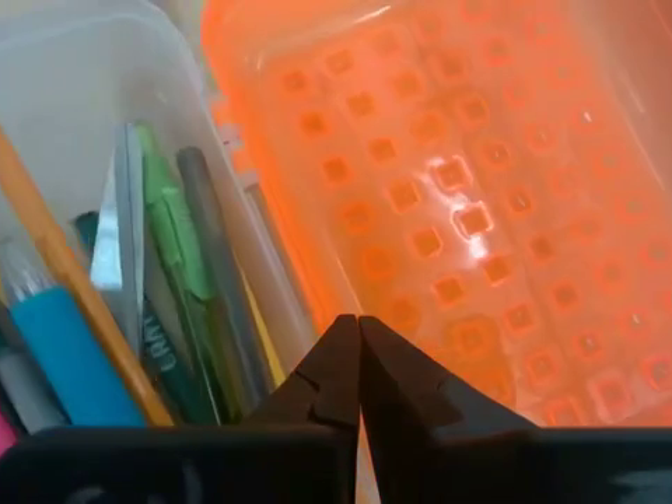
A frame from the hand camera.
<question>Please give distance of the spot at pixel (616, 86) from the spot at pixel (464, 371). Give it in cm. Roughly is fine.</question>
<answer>13 centimetres</answer>
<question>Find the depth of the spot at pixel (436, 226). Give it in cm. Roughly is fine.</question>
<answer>16 centimetres</answer>
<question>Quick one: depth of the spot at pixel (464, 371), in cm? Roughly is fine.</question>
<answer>15 centimetres</answer>
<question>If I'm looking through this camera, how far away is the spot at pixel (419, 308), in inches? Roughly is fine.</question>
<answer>6 inches</answer>
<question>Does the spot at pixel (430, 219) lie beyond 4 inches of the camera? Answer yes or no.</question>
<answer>Yes</answer>
